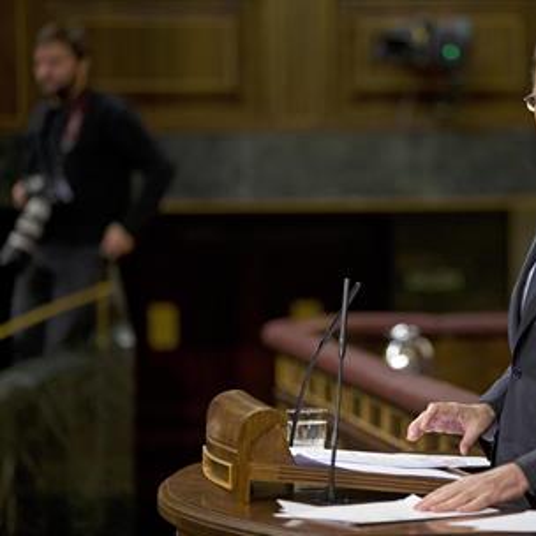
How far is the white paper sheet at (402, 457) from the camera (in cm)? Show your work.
Edges: (291, 453), (489, 465)
True size across the view: about 29.3 cm
Size in pixels = sqrt((489 - 291)^2 + (465 - 453)^2) = 198 px
Focal length: about 3950 px
Depth = focal length * true size / size in pixels = 3950 * 29.3 / 198 = 584.5 cm
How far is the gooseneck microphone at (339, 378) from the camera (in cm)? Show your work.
Edges: (346, 277), (331, 502)
True size across the view: about 31.3 cm
Size in pixels = sqrt((346 - 331)^2 + (502 - 277)^2) = 225 px
Depth = focal length * true size / size in pixels = 3950 * 31.3 / 225 = 549.5 cm
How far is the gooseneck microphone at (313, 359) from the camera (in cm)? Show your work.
Edges: (357, 281), (288, 439)
True size across the view: about 25.8 cm
Size in pixels = sqrt((357 - 288)^2 + (439 - 281)^2) = 172 px
Depth = focal length * true size / size in pixels = 3950 * 25.8 / 172 = 592.5 cm
